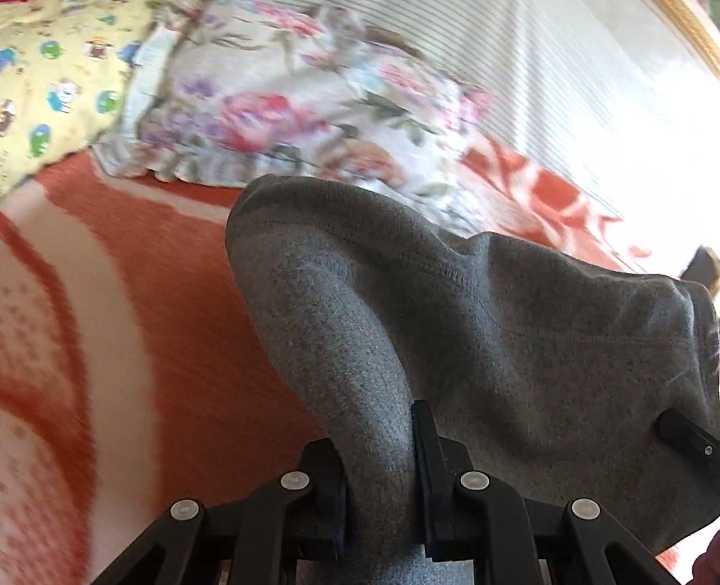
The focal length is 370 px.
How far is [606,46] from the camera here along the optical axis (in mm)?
414

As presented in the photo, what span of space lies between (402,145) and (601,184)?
0.490m

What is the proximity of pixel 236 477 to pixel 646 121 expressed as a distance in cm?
84.1

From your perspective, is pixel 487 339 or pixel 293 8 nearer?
pixel 487 339

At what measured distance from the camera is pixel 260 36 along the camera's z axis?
0.320m

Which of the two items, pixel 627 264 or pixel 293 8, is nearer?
pixel 293 8

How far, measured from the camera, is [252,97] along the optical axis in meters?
0.318

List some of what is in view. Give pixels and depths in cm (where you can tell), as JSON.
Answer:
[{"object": "floral pillow", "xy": [296, 107], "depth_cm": 33.7}, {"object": "yellow cartoon-print pillow", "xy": [17, 83]}, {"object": "orange-and-white patterned blanket", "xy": [113, 286], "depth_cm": 22.5}]

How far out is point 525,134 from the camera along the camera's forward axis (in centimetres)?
53.3

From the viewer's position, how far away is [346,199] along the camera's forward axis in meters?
0.168

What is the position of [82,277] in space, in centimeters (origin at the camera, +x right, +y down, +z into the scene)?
(-20.8, -1.5, 21.6)

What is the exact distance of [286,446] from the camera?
0.205 metres

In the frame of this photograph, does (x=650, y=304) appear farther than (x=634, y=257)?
No

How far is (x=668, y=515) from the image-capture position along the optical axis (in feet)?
0.383

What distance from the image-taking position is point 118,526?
0.135 meters

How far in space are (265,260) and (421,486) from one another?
0.327 ft

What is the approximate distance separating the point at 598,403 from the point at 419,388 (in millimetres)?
97

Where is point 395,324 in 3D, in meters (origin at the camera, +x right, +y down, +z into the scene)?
(0.014, 0.013, 0.149)
